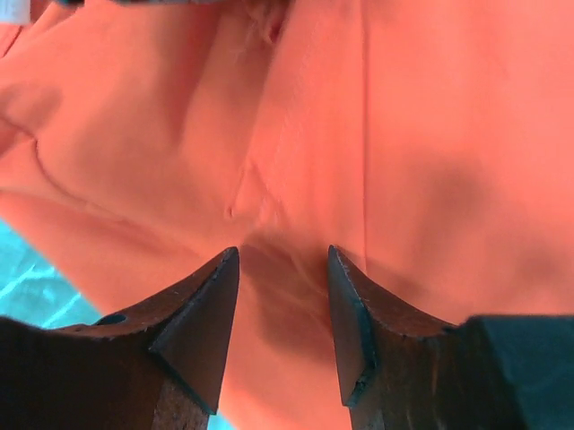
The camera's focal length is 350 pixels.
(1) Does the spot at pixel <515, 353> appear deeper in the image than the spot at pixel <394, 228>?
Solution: nope
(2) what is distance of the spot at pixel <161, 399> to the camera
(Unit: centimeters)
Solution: The spot at pixel <161, 399> sits about 6.8 cm away.
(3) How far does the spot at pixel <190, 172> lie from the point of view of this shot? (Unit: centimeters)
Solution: I'd say 16.2 cm.
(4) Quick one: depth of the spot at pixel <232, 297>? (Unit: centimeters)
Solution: 13.6 cm or so.
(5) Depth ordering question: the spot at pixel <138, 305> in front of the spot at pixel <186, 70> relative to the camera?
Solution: yep
